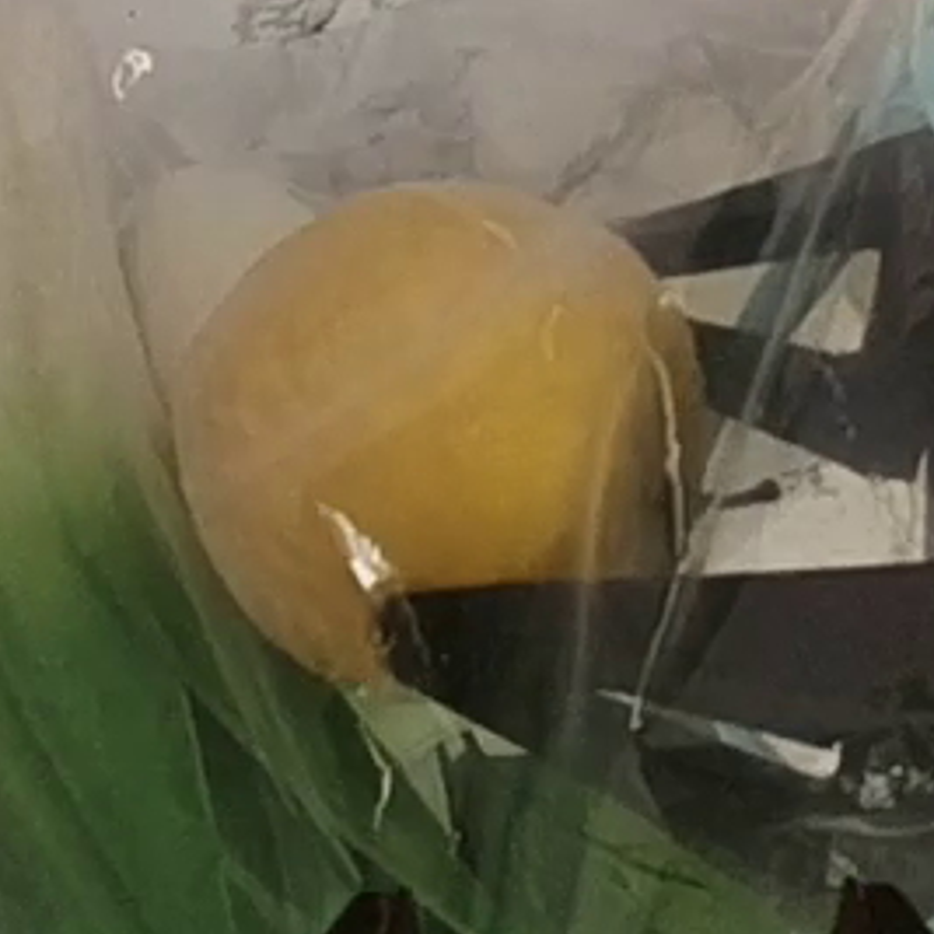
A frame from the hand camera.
Question: Seen from the camera, which direction should I sweep my arm to get from the yellow-orange round fruit at (x=411, y=407) over to the green leafy vegetable at (x=54, y=725): left or right?
Answer: left

Question: As the camera sees it, on which side, left or right, is the green leafy vegetable at (x=54, y=725) free to be touched without a sideways swipe also catching the yellow-orange round fruit at (x=411, y=407)?
Answer: left

